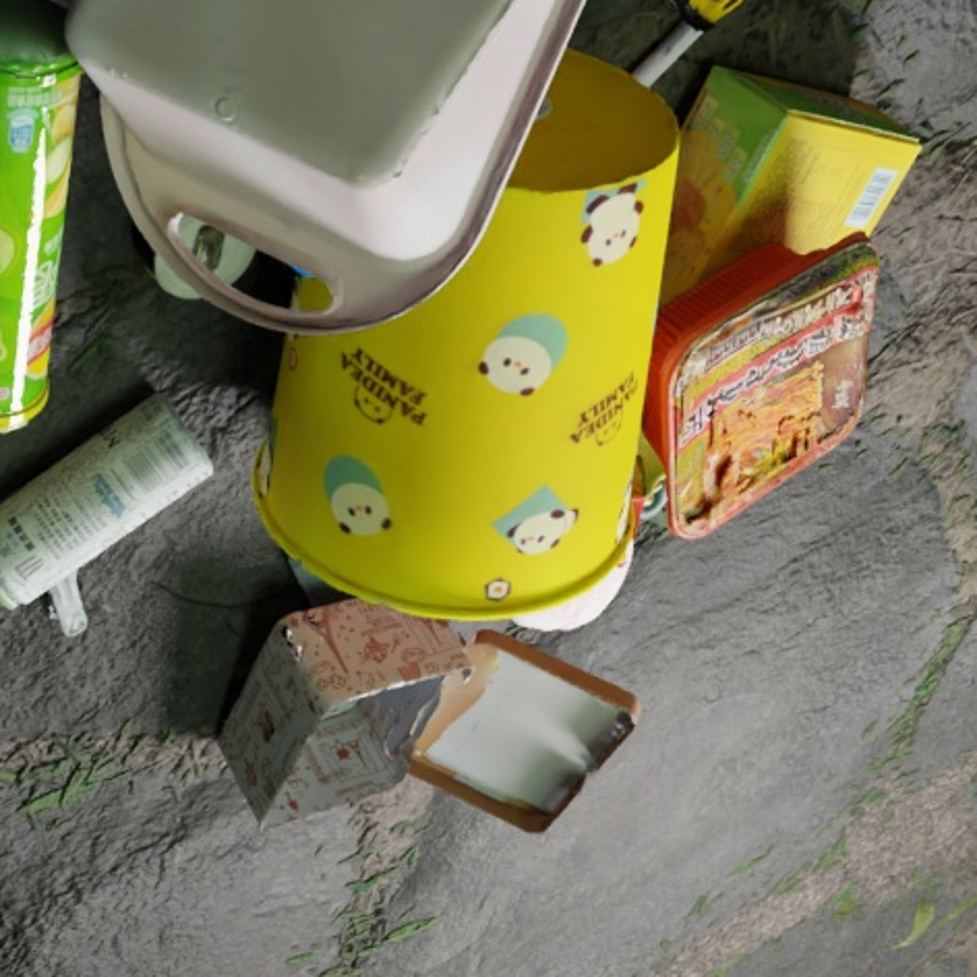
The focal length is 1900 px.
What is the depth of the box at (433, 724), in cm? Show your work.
Edge pixels: (233, 708), (636, 724)
Actual size ≈ 29.0 cm
Size in the image = √((636 - 233)² + (724 - 708)²) = 403 px
Distance = focal length · actual size / size in the image = 1900 · 29.0 / 403 = 136.7 cm
